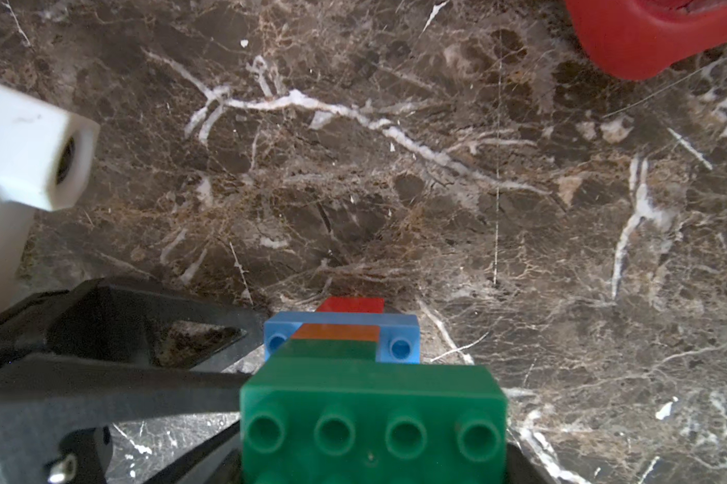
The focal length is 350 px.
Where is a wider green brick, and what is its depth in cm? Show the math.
Pixel: (370, 440)
Edge pixels: (242, 435), (504, 449)
Size in pixels = sqrt((504 - 242)^2 + (449 - 435)^2) = 262 px
True size ≈ 6.1 cm
Distance = focal length * true size / size in pixels = 350 * 6.1 / 262 = 8.1 cm
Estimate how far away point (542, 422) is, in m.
0.200
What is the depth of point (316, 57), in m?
0.187
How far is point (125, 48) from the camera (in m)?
0.191
